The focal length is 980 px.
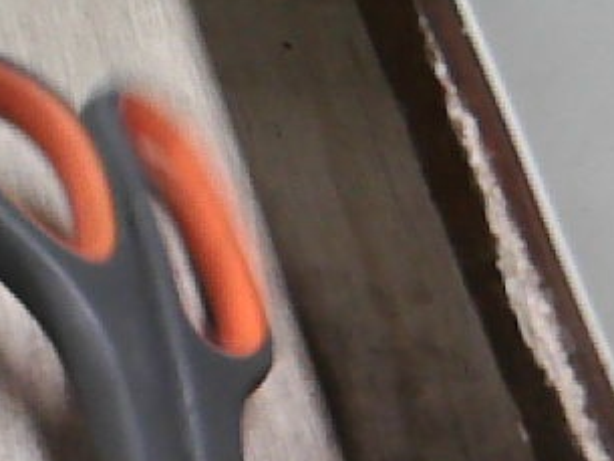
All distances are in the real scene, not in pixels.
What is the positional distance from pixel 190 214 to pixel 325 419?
67 millimetres

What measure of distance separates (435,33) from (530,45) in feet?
0.05

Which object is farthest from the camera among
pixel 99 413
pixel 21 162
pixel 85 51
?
pixel 85 51

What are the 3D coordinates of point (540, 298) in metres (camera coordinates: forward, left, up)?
(0.149, -0.035, -0.010)

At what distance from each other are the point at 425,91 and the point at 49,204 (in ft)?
0.30

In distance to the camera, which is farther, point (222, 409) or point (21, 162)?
point (21, 162)

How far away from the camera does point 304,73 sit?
264 millimetres

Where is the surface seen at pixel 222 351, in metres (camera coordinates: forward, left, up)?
(0.159, 0.014, -0.020)

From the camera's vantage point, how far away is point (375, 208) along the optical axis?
25.5cm

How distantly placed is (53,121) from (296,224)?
0.09m

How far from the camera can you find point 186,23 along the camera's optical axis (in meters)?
0.25

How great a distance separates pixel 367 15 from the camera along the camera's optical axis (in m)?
0.17

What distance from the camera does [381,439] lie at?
0.739 feet

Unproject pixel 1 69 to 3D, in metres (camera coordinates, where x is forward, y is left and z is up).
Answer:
(0.162, 0.050, 0.026)

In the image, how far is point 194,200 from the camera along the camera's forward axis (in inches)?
7.05

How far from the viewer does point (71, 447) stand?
190mm

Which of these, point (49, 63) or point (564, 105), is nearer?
point (564, 105)

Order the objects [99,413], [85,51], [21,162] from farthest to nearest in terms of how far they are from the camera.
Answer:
[85,51], [21,162], [99,413]

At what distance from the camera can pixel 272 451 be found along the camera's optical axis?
0.21 meters

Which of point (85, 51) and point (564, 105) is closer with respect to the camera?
point (564, 105)

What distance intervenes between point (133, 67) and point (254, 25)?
40 mm

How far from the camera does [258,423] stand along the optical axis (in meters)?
0.21

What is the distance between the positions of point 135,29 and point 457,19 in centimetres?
10.5
